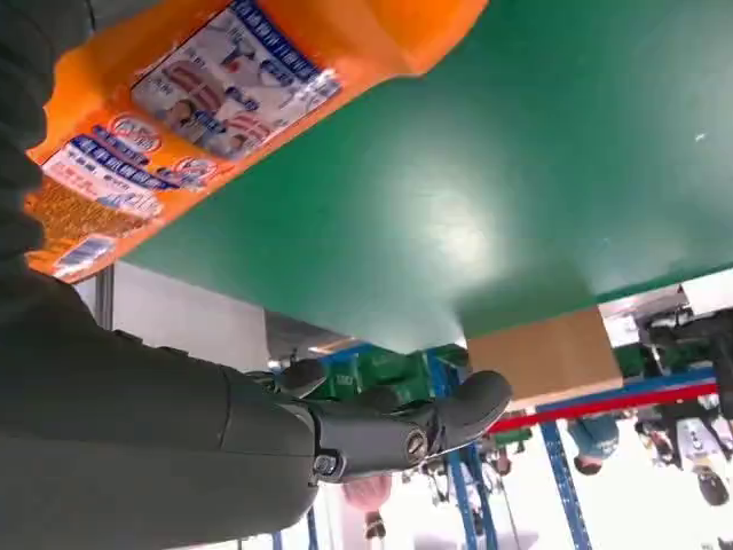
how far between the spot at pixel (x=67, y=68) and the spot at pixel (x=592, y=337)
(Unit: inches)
29.0 in
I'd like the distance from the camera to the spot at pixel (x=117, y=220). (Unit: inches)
7.9 in
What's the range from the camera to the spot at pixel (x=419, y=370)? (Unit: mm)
2605 mm
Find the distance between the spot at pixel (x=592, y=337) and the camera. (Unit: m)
0.727 m
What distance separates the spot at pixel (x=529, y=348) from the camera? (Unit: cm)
75.8 cm
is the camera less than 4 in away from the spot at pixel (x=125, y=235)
nope
